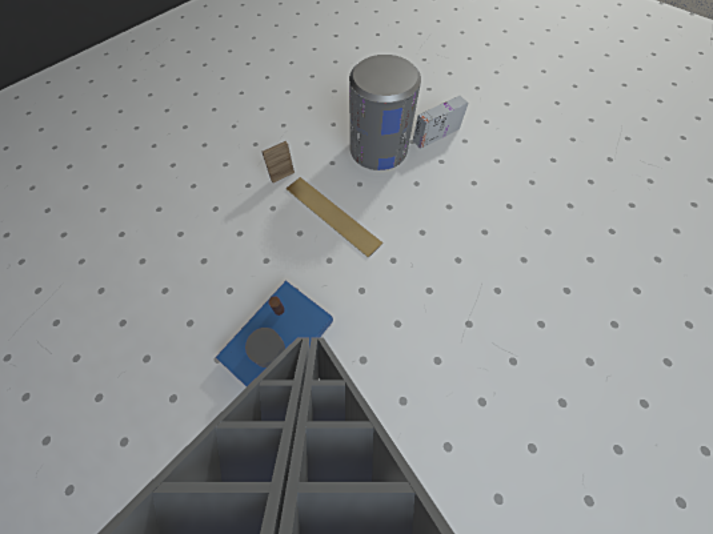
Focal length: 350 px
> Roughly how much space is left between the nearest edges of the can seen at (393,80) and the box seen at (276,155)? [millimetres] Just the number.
76
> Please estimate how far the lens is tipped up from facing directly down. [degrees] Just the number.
25
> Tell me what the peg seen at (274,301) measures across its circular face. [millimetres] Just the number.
10
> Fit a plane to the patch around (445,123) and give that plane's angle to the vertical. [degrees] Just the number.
0
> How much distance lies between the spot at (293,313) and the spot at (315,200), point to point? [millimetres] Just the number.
143
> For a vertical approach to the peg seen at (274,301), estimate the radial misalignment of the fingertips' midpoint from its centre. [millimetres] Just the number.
103
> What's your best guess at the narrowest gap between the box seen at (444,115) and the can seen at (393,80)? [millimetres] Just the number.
11
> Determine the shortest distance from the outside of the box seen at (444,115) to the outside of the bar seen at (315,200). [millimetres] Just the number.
138
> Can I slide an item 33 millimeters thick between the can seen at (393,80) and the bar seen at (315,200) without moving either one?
Yes
